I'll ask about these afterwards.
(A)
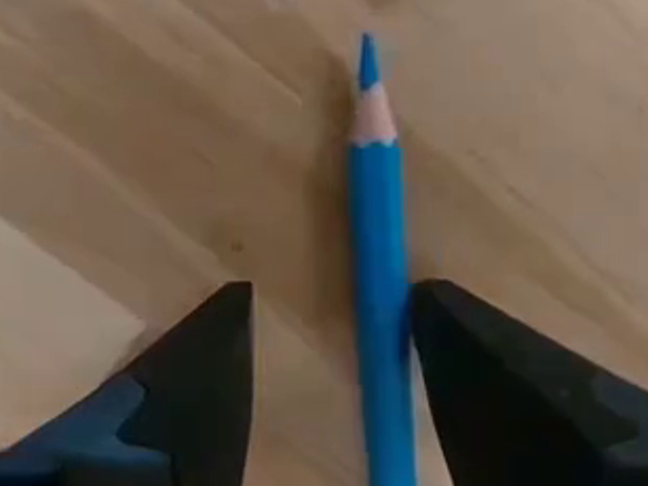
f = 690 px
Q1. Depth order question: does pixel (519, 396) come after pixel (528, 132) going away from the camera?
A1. No.

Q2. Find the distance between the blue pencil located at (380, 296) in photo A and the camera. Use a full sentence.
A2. The blue pencil located at (380, 296) in photo A has a depth from the camera of 104 mm.

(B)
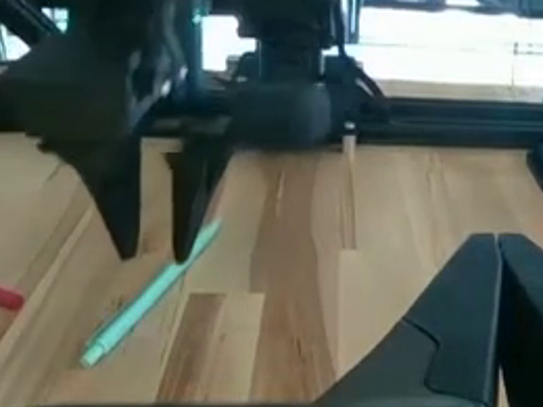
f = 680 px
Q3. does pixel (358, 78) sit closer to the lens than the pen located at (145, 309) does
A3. No.

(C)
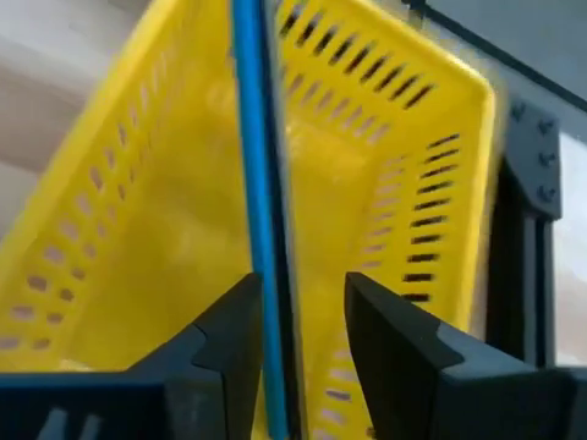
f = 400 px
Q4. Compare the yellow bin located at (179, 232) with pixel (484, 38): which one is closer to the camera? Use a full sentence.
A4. Checking the yellow bin located at (179, 232) against pixel (484, 38), the one with less depth is the yellow bin located at (179, 232).

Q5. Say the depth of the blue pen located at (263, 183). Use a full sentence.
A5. The blue pen located at (263, 183) sits 102 mm from the camera.

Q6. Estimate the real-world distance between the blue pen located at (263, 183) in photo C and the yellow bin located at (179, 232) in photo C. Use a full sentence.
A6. Going straight from the blue pen located at (263, 183) in photo C to the yellow bin located at (179, 232) in photo C covers 54 mm.

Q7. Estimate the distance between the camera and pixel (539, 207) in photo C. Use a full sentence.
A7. Pixel (539, 207) in photo C appears at a camera distance of 197 mm.

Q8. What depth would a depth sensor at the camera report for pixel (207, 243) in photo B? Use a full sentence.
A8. Looking through the camera, pixel (207, 243) in photo B is about 466 mm away.

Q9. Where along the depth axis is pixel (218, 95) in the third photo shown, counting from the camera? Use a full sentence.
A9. The distance from the camera to pixel (218, 95) in the third photo shown comes out to 161 mm.

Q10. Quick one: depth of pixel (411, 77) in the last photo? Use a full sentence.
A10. Measured from the camera, pixel (411, 77) in the last photo is 148 mm away.

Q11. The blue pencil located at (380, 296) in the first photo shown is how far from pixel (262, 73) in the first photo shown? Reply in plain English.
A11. Straight-line distance, pixel (262, 73) in the first photo shown to the blue pencil located at (380, 296) in the first photo shown: 37 mm.

